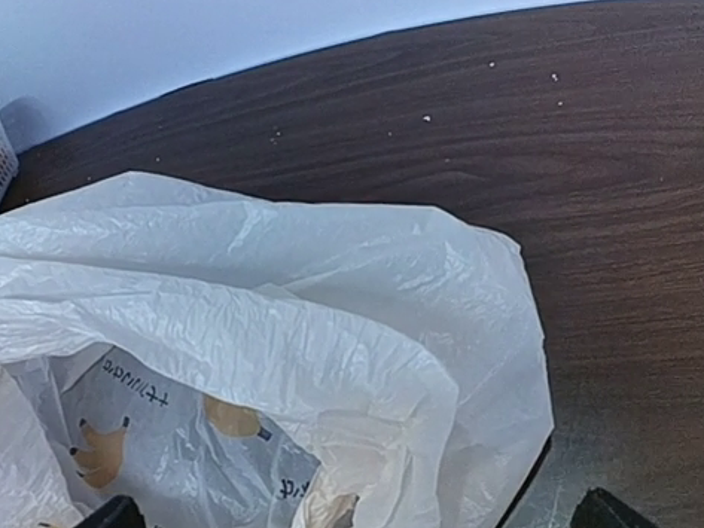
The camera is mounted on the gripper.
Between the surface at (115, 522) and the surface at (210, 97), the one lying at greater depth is the surface at (210, 97).
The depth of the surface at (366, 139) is 39.5 cm.
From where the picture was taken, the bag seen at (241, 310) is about 17.2 cm away.
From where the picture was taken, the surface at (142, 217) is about 22.0 cm away.
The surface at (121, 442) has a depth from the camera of 29.5 cm.
